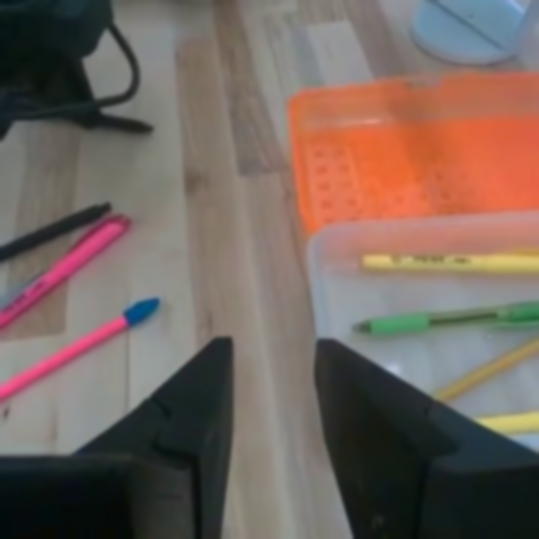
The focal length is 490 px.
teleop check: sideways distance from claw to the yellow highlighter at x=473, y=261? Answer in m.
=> right by 0.144 m
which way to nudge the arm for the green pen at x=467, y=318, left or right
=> right
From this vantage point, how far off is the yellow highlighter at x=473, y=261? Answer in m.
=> 0.309 m
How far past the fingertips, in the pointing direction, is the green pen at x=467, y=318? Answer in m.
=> 0.173 m
